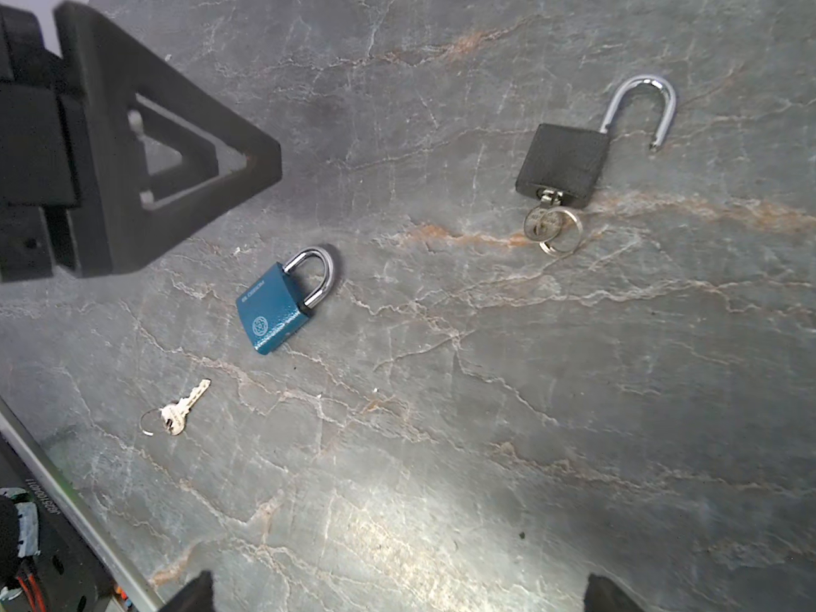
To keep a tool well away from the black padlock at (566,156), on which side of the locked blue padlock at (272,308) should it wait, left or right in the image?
left
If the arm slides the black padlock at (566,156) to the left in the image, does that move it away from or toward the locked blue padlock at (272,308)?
toward
